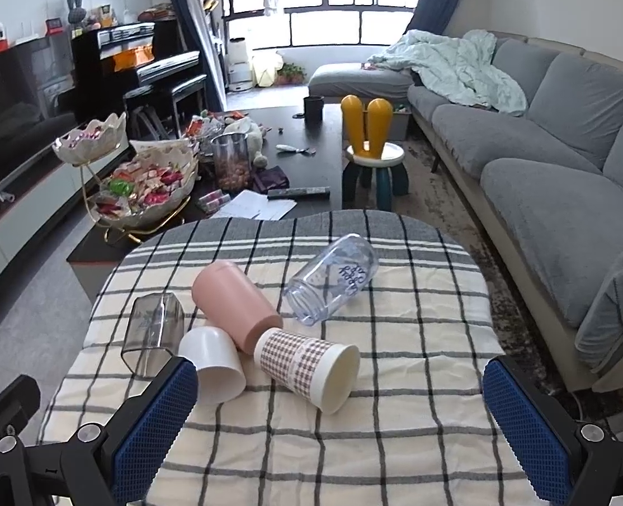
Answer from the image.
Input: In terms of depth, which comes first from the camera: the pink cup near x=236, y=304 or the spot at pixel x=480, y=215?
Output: The pink cup near x=236, y=304
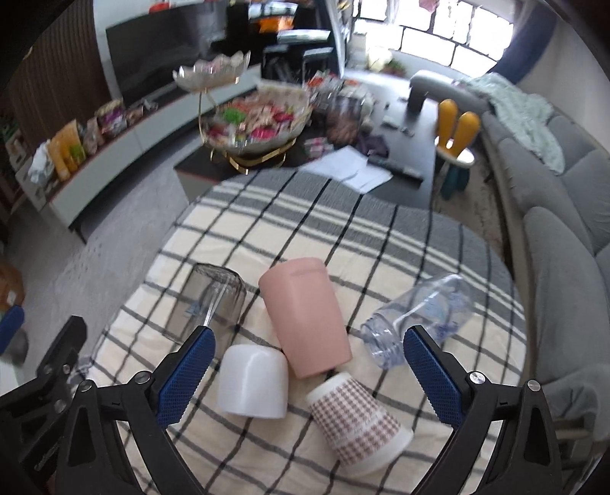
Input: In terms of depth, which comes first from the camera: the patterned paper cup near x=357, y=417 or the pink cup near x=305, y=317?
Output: The patterned paper cup
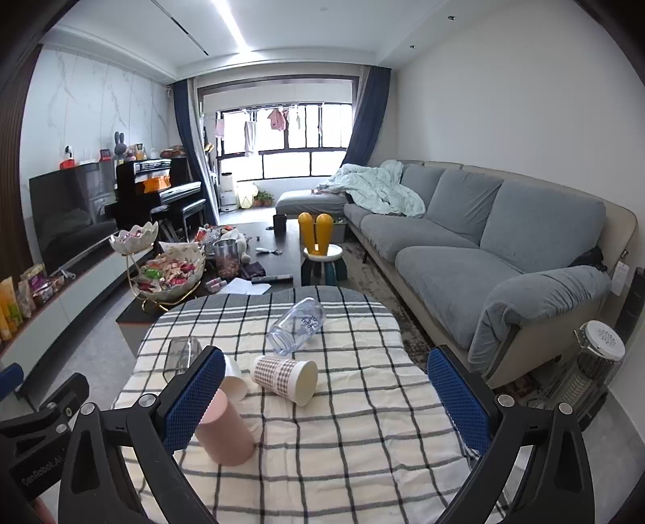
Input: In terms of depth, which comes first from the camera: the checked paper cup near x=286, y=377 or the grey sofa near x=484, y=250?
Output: The checked paper cup
